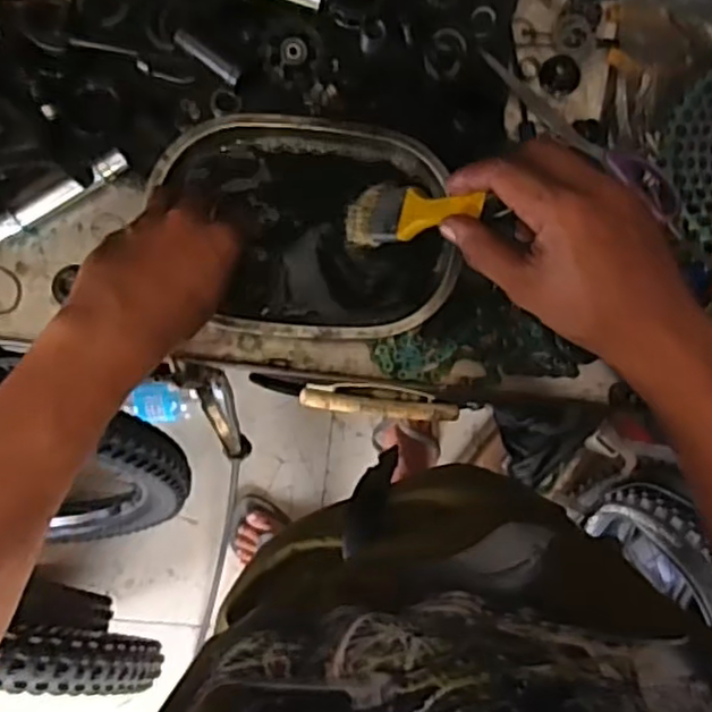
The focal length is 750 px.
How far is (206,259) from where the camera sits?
45.2cm

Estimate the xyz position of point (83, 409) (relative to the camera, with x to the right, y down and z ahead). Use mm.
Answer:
(-138, 27, 402)

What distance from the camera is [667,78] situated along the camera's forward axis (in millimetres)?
563

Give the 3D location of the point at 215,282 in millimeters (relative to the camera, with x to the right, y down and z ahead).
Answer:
(-81, -44, 456)

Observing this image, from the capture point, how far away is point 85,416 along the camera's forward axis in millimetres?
404

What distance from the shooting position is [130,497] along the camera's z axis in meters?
1.212

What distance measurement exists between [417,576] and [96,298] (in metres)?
0.232

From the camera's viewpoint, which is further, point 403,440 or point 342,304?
point 403,440

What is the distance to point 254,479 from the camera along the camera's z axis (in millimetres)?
1411

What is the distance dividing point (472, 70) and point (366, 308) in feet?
0.669

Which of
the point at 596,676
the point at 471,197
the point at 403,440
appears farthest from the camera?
the point at 403,440

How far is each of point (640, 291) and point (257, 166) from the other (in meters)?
0.307

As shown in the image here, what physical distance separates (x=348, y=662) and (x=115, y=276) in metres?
0.238

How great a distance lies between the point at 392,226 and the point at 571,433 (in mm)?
611

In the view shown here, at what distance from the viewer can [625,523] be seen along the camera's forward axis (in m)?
1.243

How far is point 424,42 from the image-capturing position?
56.7 centimetres

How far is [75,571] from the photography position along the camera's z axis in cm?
137.6

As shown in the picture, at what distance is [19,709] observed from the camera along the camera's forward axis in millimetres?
1465

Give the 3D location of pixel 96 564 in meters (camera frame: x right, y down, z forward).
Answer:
(-0.450, 0.365, 1.392)

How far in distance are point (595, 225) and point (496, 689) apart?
0.218 meters

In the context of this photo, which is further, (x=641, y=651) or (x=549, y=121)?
(x=549, y=121)

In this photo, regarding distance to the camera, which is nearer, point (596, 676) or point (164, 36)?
point (596, 676)

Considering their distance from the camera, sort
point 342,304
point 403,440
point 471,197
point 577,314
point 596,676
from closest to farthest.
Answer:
point 596,676, point 577,314, point 471,197, point 342,304, point 403,440
